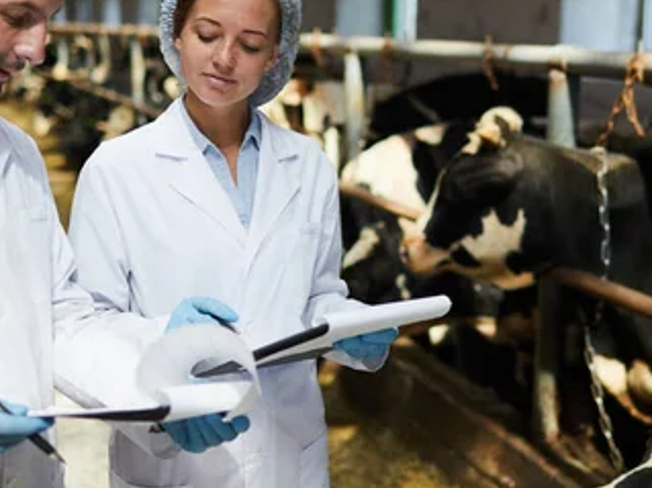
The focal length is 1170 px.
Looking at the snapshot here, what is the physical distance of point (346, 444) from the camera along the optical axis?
16.3 ft

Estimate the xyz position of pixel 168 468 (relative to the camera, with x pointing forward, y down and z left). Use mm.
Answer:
(2254, 425, 297)

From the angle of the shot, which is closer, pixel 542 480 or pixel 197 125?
pixel 197 125

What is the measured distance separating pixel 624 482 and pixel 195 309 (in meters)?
1.15

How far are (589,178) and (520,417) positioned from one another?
0.92 meters

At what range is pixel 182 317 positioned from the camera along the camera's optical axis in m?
2.04

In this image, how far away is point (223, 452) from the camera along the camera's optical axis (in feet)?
7.55

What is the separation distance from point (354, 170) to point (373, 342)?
11.2 ft

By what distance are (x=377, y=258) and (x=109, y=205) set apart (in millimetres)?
3336

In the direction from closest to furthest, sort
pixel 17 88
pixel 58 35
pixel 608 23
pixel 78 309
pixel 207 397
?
pixel 207 397
pixel 78 309
pixel 608 23
pixel 58 35
pixel 17 88

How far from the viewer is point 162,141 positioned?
241 centimetres

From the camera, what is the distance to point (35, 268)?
2053 mm

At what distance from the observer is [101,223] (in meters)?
2.33

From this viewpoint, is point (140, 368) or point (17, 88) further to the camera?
point (17, 88)

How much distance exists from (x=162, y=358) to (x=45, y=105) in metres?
14.7

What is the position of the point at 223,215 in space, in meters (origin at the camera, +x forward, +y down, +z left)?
(2.37, -0.06, 0.20)

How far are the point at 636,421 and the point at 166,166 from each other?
2.53 meters

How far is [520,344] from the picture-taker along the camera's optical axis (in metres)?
5.08

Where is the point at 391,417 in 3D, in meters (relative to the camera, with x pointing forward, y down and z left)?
(5.11, 0.75, -0.28)

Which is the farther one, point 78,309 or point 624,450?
point 624,450

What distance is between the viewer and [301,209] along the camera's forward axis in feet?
8.03

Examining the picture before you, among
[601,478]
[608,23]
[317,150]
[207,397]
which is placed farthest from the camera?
[608,23]

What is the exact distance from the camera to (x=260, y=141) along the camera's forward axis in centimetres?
249
